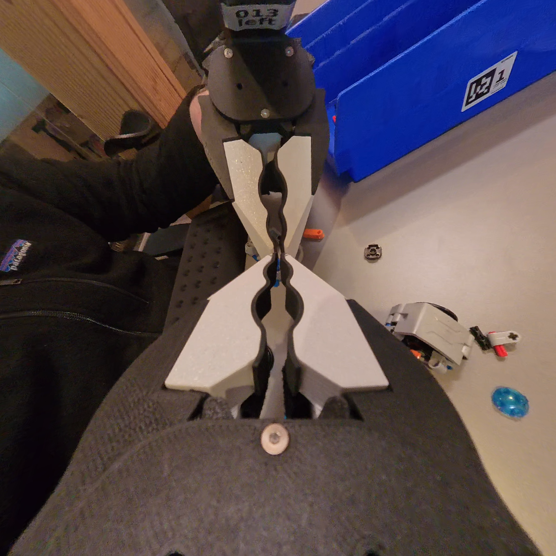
nearer to lens (the surface at (465, 338) / the orange pin at pixel (313, 233)): surface at (465, 338)
the surface at (356, 261) depth from viewpoint (cm): 22.9
lens-to-surface at (552, 460) distance (cm): 12.6
